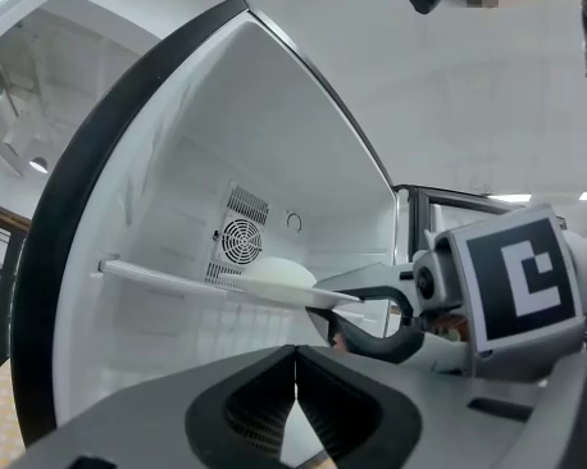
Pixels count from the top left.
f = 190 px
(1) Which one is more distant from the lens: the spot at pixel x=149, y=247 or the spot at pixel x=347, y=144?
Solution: the spot at pixel x=347, y=144
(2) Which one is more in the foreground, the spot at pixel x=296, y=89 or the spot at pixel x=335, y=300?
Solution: the spot at pixel x=335, y=300
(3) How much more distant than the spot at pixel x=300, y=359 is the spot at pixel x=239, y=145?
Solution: about 20.4 cm
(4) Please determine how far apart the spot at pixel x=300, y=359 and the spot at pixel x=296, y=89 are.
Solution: about 26.1 cm
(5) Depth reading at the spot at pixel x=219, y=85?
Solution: about 19.7 cm
